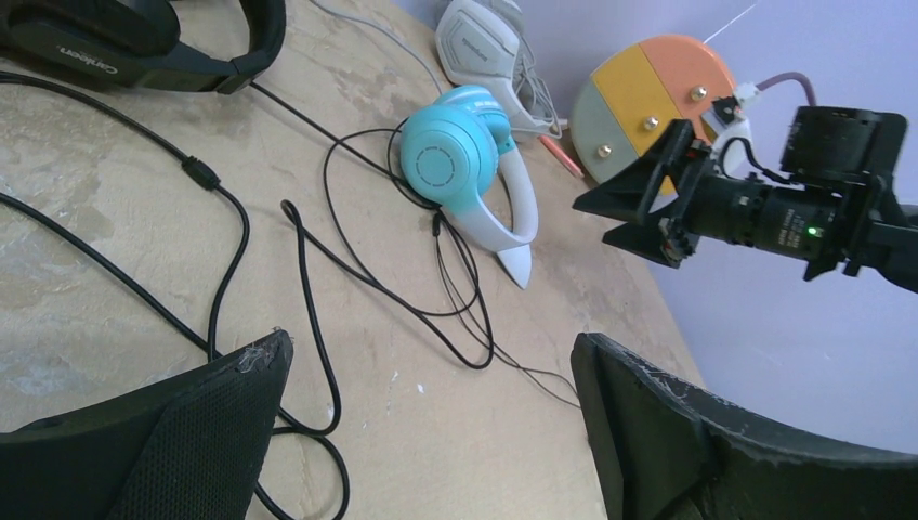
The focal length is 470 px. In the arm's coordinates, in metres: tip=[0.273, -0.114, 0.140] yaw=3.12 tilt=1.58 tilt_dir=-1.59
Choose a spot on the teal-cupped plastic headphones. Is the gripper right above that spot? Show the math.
Teal-cupped plastic headphones: pixel (457, 141)
Spot straight below the gripper: (256, 457)
Offset right in the picture ≈ 0.056 m
Offset up in the picture ≈ 0.242 m
Picture right, in the arm's axes = (cos(yaw), sin(yaw)) = (cos(3.12), sin(3.12)) = (-1.000, 0.022)
Picture up, in the arm's axes = (-sin(yaw), cos(yaw)) = (-0.022, -1.000)
Move = offset right · picture right + offset up · picture up = 0.056 · (-1.000, 0.022) + 0.242 · (-0.022, -1.000) = (-0.061, -0.241) m
Goal = tip + move = (0.273, -0.114) + (-0.061, -0.241) = (0.212, -0.355) m
Distance to move = √((-0.061)² + (-0.241)²) = 0.249 m
Lined up (within 0.02 m)? 0.249 ≥ 0.02, so no
